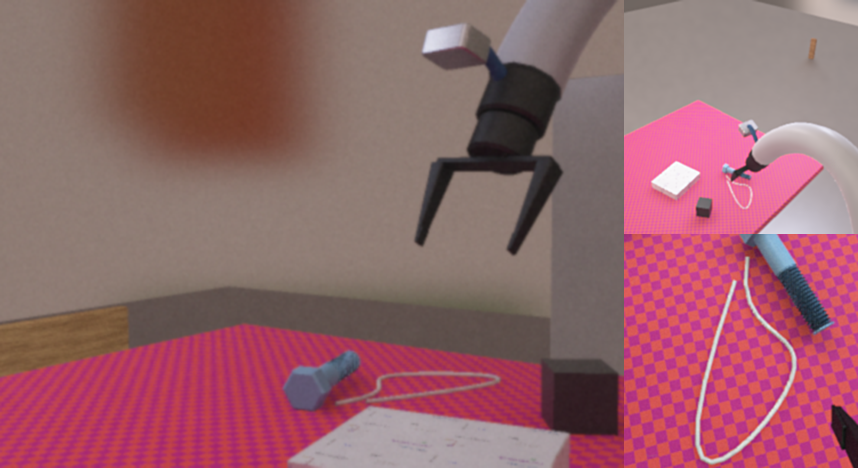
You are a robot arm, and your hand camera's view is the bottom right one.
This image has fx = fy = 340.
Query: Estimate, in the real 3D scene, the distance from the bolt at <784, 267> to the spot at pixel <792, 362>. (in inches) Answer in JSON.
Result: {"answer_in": 3.0}
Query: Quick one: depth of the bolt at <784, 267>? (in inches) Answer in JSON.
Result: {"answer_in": 10.5}
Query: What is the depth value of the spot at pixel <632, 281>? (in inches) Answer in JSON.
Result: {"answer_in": 11.4}
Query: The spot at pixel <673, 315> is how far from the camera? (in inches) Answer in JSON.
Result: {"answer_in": 11.2}
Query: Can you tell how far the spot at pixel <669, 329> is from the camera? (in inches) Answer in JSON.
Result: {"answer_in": 11.2}
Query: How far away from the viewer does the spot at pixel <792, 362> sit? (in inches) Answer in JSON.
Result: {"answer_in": 11.0}
